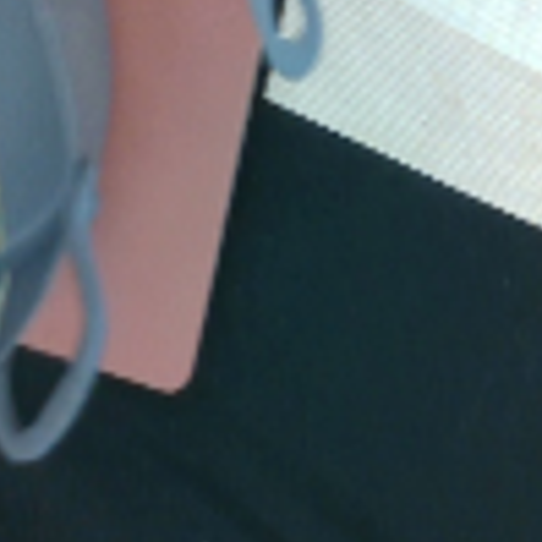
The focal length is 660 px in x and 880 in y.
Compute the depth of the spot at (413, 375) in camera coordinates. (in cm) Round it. 33 centimetres.
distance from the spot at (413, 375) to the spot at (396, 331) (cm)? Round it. 2 centimetres.
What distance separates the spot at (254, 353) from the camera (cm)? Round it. 33 centimetres.
